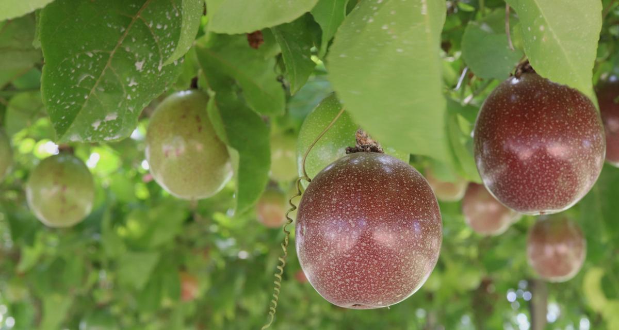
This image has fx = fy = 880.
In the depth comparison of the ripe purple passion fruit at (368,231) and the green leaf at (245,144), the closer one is the ripe purple passion fruit.
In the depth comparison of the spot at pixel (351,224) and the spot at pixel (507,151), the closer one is the spot at pixel (351,224).
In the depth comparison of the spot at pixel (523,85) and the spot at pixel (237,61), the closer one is the spot at pixel (523,85).
